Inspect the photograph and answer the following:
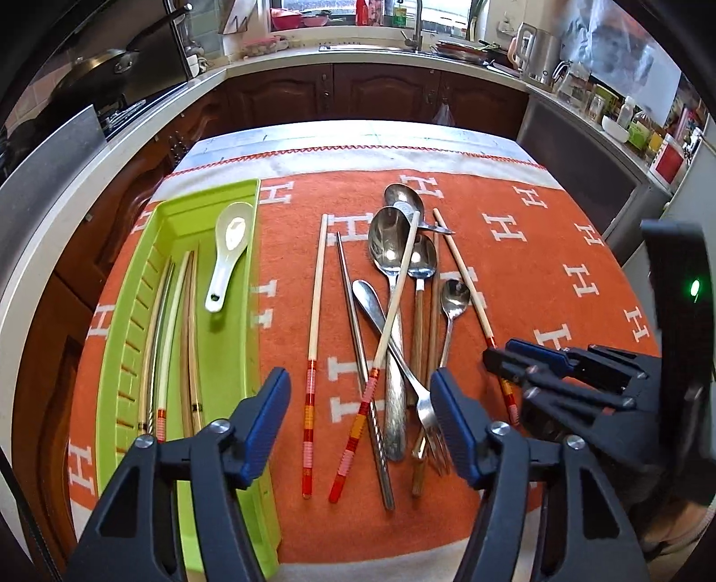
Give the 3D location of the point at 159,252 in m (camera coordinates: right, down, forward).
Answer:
(-0.191, -0.050, 0.214)

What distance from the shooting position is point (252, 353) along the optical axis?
0.161m

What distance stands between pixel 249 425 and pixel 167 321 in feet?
0.567

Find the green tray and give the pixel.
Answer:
(134, 323)

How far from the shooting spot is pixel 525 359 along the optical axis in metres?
0.145

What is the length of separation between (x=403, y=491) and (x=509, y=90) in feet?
3.900

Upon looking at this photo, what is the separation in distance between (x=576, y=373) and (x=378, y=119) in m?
0.969

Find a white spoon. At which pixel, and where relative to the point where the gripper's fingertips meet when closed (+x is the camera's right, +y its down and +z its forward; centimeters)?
[228,251], offset (-11.1, -8.1, 8.8)

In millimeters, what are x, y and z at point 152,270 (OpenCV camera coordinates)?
(-186, -31, 201)

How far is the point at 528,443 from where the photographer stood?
0.065 meters

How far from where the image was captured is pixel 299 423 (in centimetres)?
16.1

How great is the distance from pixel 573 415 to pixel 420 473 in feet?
0.321

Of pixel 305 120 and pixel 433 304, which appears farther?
pixel 305 120

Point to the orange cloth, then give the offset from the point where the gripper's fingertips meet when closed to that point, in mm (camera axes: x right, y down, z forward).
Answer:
(560,251), offset (244, -98, 128)

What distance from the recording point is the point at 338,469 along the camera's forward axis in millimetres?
145

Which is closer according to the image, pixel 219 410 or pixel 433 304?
pixel 219 410

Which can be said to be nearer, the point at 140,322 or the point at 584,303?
the point at 140,322

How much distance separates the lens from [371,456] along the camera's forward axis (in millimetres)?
151

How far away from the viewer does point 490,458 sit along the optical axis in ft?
0.212

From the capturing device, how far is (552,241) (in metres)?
0.266
